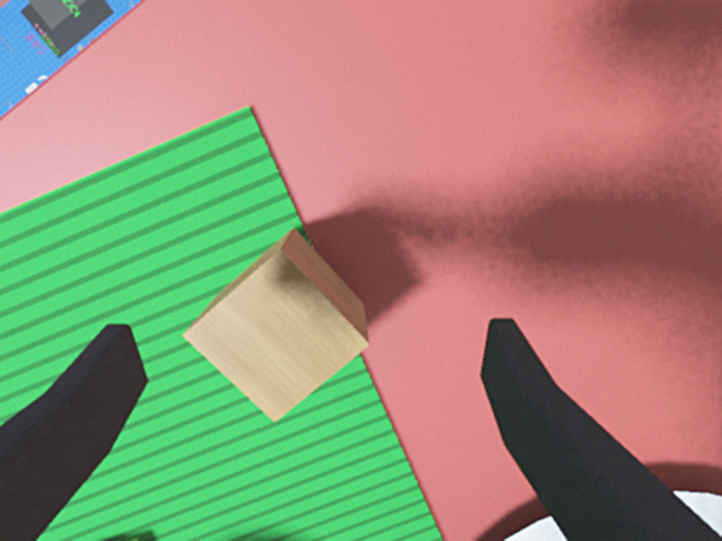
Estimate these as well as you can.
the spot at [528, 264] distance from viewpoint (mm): 198
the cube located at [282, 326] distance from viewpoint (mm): 151
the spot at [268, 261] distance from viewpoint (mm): 145
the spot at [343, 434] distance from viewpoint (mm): 212
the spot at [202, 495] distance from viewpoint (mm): 216
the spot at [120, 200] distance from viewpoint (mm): 181
